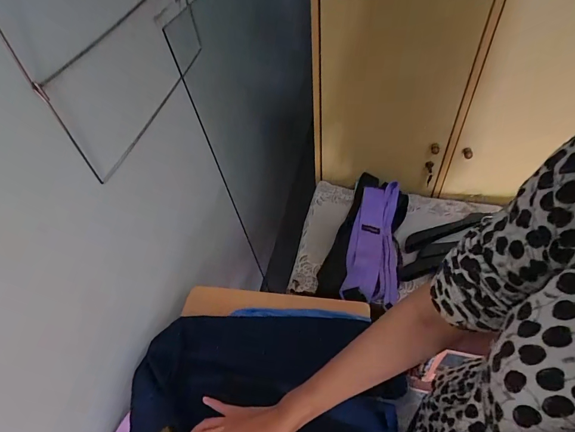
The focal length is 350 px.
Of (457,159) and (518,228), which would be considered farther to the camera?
(457,159)

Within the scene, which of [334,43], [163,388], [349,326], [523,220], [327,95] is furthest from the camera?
[327,95]

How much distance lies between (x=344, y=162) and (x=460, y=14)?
50.4 centimetres

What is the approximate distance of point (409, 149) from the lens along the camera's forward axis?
1.083m

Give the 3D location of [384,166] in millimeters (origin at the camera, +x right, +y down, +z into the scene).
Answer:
(318, -161, 1145)

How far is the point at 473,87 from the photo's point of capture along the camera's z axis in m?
0.802

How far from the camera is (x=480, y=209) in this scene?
3.189 ft

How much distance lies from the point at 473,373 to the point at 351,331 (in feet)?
0.855

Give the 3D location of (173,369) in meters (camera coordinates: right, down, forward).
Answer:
(-0.193, 0.259, 0.589)

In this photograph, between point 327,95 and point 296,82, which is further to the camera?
point 296,82

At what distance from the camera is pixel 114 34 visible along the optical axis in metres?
0.741

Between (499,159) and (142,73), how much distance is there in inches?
37.87

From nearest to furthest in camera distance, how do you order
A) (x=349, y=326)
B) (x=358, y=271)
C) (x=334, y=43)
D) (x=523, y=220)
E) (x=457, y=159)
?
(x=523, y=220) → (x=334, y=43) → (x=349, y=326) → (x=358, y=271) → (x=457, y=159)

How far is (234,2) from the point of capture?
2.247 feet

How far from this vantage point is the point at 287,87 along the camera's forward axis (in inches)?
40.69

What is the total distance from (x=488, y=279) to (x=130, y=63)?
80.4 cm

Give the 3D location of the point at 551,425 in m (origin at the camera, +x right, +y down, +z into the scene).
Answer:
(0.155, 0.123, 0.205)

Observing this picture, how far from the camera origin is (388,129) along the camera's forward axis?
0.960 metres

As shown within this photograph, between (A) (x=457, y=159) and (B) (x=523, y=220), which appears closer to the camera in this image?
(B) (x=523, y=220)

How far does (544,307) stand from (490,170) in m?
0.906

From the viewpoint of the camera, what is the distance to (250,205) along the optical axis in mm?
1175

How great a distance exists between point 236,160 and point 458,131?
0.621 metres

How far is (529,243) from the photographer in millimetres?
258
